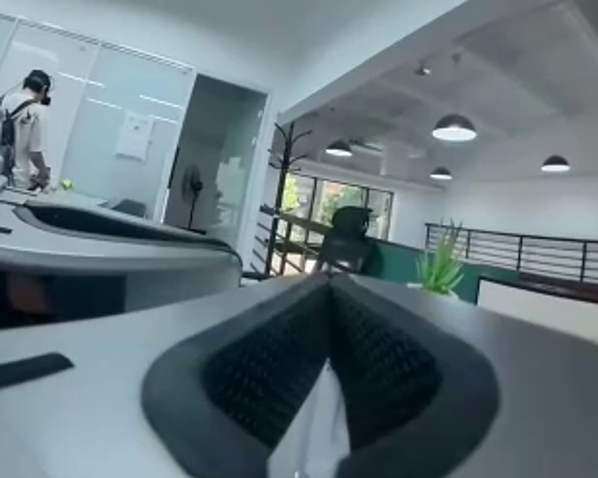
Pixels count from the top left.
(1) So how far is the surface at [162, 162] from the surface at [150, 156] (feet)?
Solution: 0.5 feet
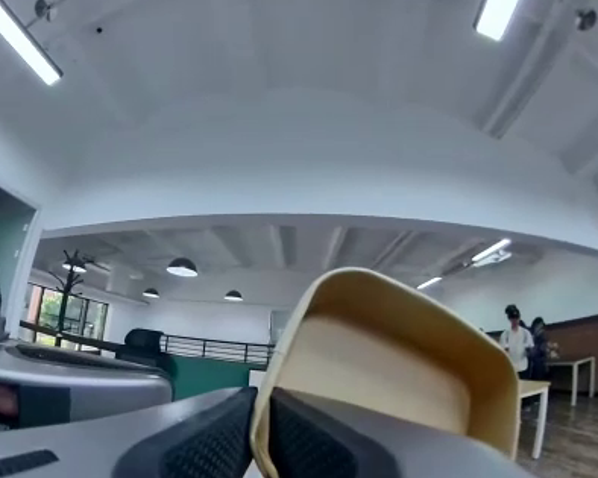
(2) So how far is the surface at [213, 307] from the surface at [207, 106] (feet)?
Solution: 17.7 feet
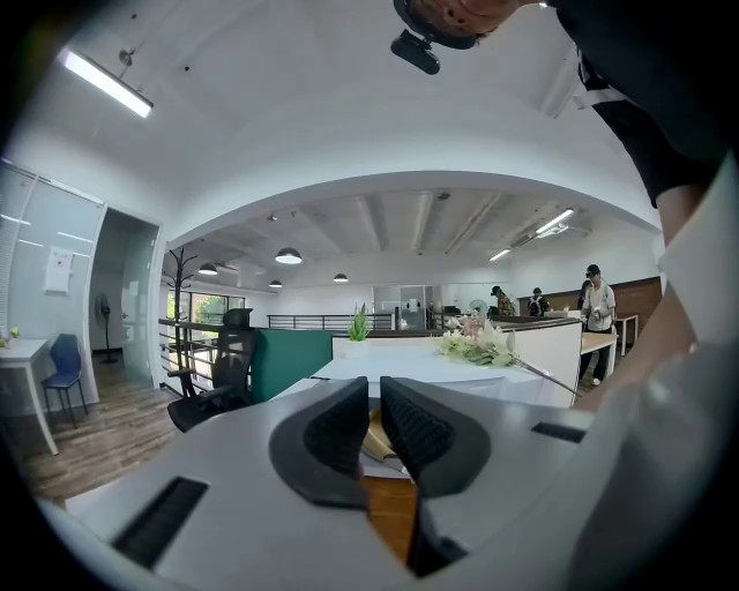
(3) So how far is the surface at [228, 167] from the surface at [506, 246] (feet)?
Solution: 21.8 feet
